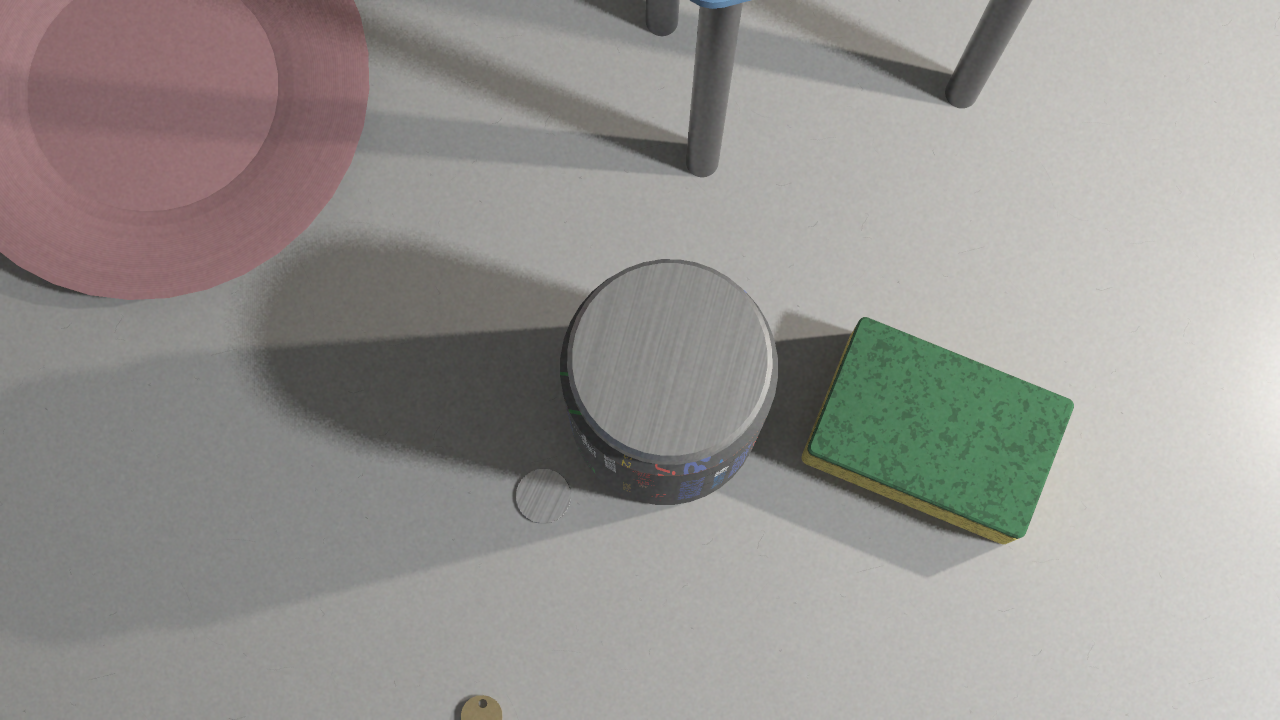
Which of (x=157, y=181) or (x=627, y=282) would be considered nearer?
(x=627, y=282)

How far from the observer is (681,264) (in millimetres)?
777

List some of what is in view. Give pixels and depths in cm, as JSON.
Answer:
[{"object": "sponge", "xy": [938, 431], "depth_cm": 87.3}, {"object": "jar", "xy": [667, 380], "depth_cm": 76.9}]

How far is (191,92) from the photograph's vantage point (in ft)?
3.068

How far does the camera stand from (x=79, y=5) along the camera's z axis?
94.2 cm

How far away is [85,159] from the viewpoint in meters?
0.930

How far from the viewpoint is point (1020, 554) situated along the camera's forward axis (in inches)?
35.59

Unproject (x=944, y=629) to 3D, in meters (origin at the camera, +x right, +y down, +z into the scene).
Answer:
(0.135, 0.120, 0.898)

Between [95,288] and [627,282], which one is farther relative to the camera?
[95,288]

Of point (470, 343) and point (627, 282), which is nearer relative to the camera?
point (627, 282)

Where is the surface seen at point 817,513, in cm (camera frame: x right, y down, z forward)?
(8.0, 6.9, 90.7)

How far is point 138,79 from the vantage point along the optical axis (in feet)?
3.071

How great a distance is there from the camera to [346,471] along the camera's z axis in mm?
910

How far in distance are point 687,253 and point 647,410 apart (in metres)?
0.174

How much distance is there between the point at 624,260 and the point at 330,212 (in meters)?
0.137

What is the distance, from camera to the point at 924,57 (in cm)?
94.2

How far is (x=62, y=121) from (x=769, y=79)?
0.328 metres

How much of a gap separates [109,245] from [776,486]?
1.053ft
